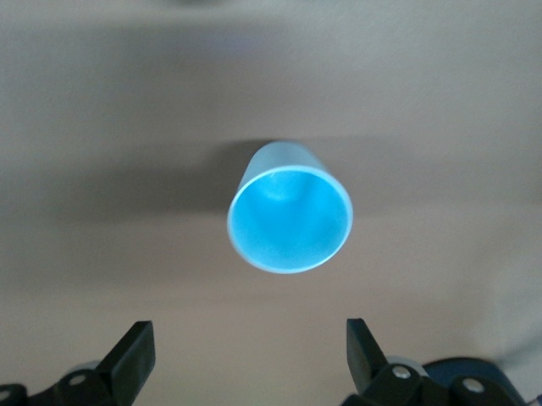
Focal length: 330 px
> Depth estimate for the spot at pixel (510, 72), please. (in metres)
From where the picture was taken, the spot at pixel (510, 72) is about 0.242 m away.
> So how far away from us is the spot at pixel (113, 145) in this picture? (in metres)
The spot at pixel (113, 145) lies at roughly 0.259 m from the camera.
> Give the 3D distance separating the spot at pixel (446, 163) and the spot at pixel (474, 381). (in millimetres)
Taking depth into account, the spot at pixel (446, 163) and the spot at pixel (474, 381) are 218 mm apart.
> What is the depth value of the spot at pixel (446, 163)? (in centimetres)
The distance between the lens and the spot at pixel (446, 163) is 27.5 cm.
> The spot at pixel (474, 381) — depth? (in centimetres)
Relative to the camera, the spot at pixel (474, 381) sits at a depth of 9.5 cm.
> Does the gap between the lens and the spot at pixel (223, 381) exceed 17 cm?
Yes
